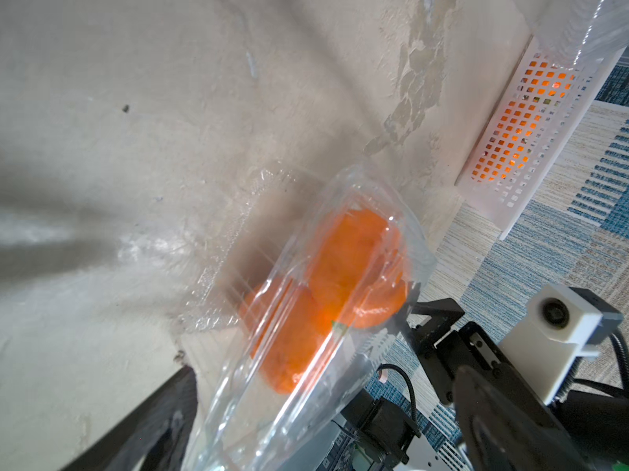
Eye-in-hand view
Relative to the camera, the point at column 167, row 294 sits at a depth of 12.7 centimeters.
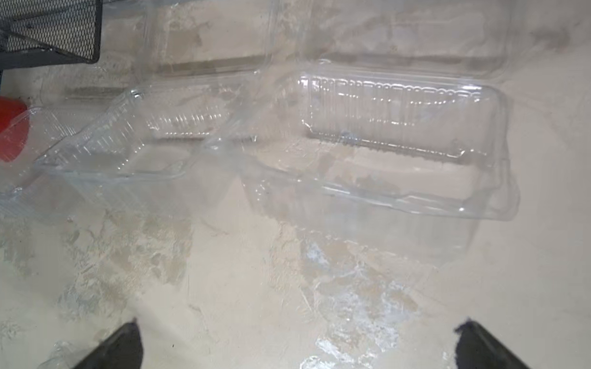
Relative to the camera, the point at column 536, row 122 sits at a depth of 19.9 centimeters.
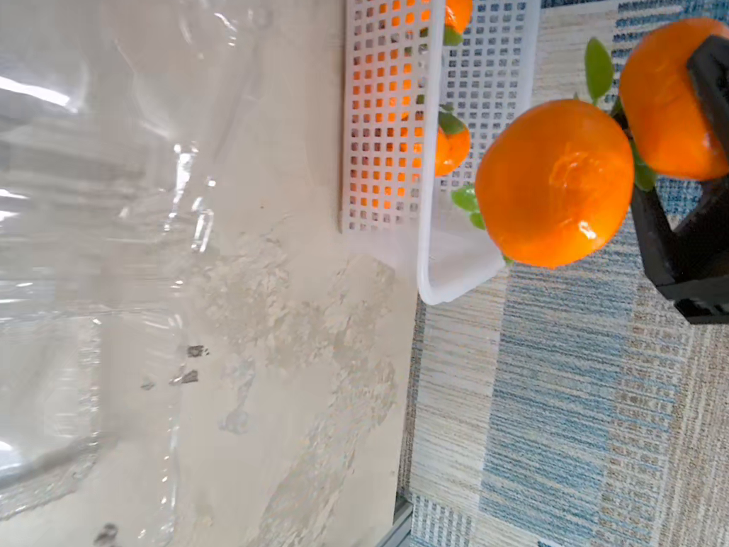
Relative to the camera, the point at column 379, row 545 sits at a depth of 61.1 centimeters.
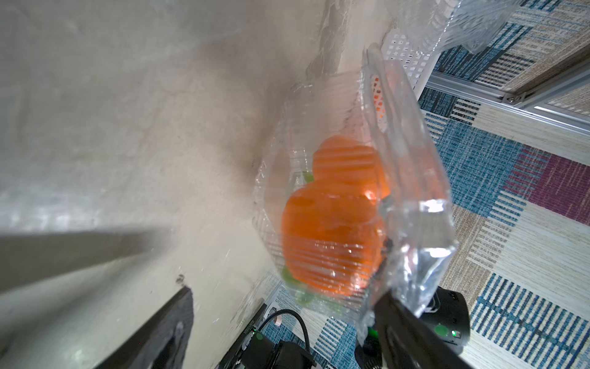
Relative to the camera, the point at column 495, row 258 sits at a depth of 56.2 centimeters.
